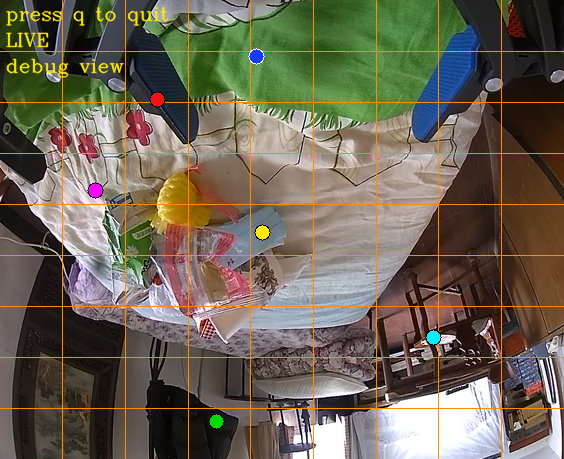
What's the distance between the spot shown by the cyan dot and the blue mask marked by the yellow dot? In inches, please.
Around 53.7 inches.
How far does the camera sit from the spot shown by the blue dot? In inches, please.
The spot shown by the blue dot sits about 4.4 inches away.
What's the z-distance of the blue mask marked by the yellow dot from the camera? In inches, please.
8.4 inches, roughly.
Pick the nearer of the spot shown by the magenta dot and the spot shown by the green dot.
the spot shown by the magenta dot
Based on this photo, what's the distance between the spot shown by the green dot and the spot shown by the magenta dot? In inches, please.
Approximately 47.7 inches.
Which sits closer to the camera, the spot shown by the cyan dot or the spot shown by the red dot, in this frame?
Pretty sure it's the spot shown by the red dot.
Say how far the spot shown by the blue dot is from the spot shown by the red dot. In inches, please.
Roughly 2.6 inches.
